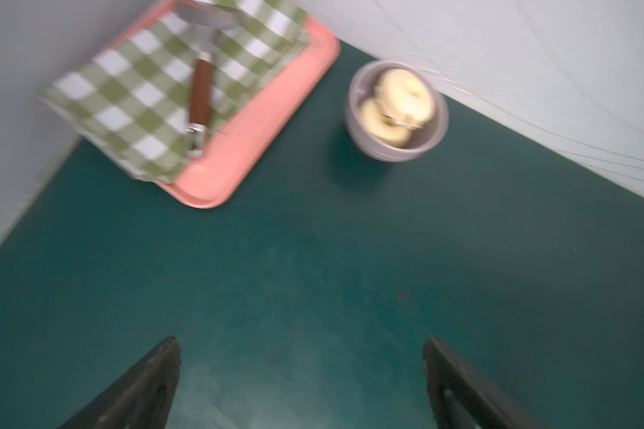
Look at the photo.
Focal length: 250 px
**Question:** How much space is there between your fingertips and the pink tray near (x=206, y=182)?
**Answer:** about 9.2 inches

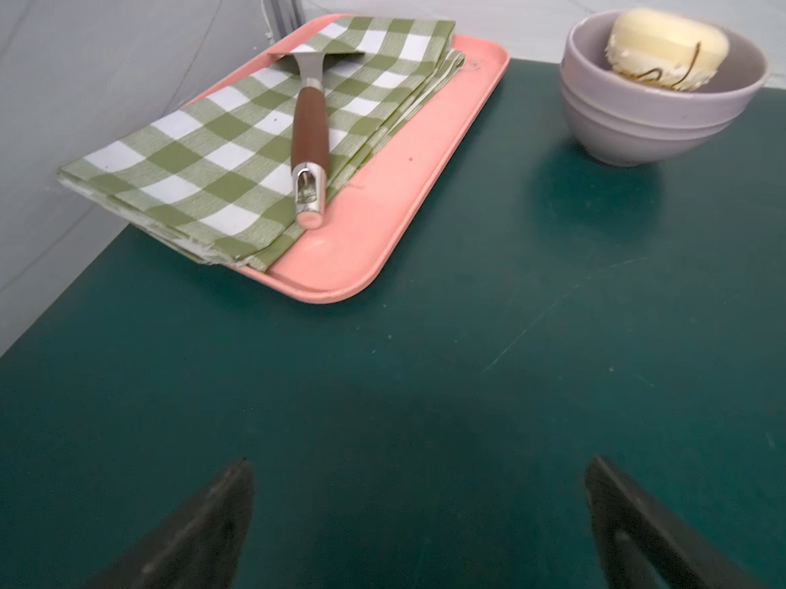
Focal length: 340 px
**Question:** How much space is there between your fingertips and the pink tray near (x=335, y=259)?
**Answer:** about 5.1 inches

